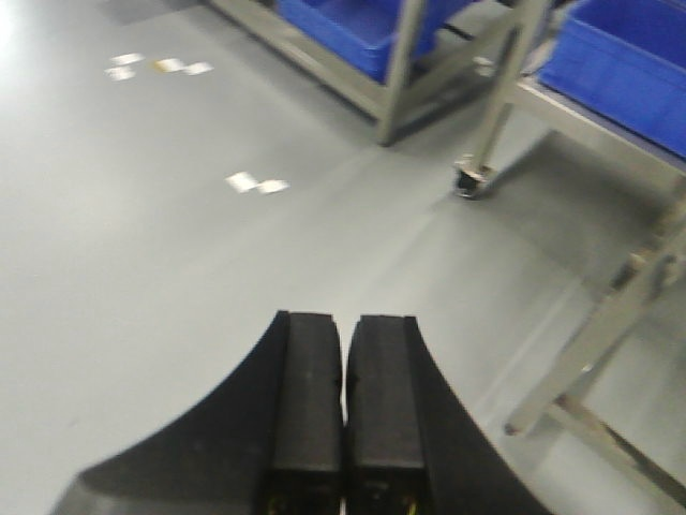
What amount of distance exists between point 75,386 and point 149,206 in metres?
0.529

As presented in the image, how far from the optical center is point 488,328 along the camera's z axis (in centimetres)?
119.4

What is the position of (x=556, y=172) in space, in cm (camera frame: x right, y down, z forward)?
(70.9, -19.3, 171.8)

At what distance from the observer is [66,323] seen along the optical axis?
105.6 cm

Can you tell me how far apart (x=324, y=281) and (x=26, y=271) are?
66.3cm

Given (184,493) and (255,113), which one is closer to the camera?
(184,493)

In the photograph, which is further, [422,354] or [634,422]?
[634,422]

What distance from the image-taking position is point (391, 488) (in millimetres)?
85

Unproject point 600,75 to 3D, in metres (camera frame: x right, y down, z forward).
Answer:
(0.592, -0.349, 1.205)

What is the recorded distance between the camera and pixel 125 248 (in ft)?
3.949

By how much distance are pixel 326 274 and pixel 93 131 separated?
91.9cm

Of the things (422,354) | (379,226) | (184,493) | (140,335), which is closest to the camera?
(184,493)

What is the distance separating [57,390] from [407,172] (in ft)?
3.243

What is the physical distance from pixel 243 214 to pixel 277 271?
0.270m

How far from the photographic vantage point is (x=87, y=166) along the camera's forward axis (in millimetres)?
1514

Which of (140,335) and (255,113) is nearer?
(140,335)

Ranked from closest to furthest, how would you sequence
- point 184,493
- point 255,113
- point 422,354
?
point 184,493 < point 422,354 < point 255,113

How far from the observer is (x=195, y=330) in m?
1.026

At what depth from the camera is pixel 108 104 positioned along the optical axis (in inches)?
67.56

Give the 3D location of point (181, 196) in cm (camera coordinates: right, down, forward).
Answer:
(-41.2, -9.8, 145.8)

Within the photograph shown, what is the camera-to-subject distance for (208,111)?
5.657ft

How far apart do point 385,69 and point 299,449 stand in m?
1.573

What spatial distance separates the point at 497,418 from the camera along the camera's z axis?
111.9 centimetres
